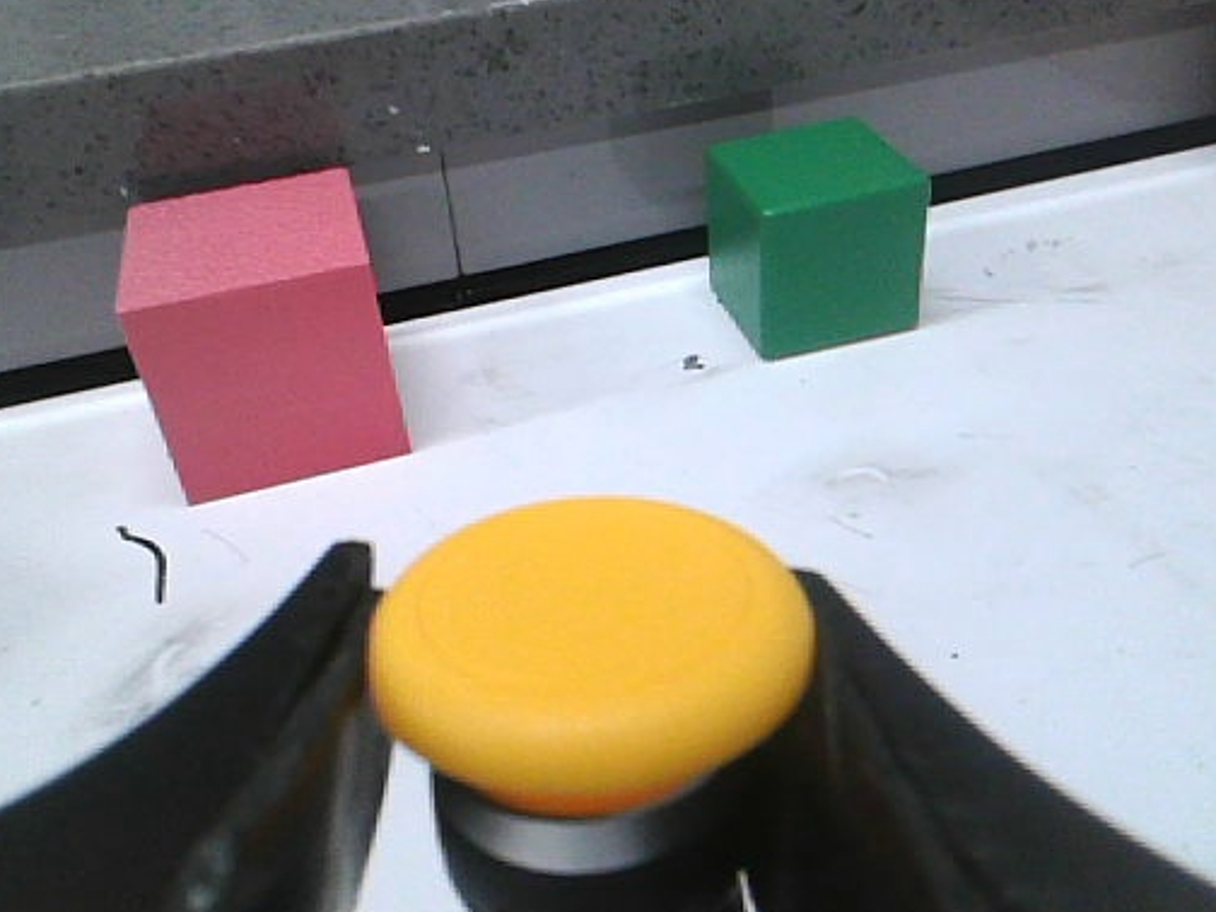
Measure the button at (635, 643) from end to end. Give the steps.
Actual size ≈ 3.7 cm
Edge pixels: (376, 708), (807, 601)
Size in pixels = √((807 - 376)² + (708 - 601)²) = 444 px
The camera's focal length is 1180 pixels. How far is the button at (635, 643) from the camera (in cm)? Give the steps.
Distance from the camera = focal length × actual size / size in pixels = 1180 × 3.7 / 444 = 9.8 cm
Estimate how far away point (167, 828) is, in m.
0.069
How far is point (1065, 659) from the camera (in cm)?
24.1
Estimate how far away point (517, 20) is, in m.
0.333
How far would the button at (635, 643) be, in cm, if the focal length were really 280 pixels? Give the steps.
Distance from the camera = focal length × actual size / size in pixels = 280 × 3.7 / 444 = 2.3 cm
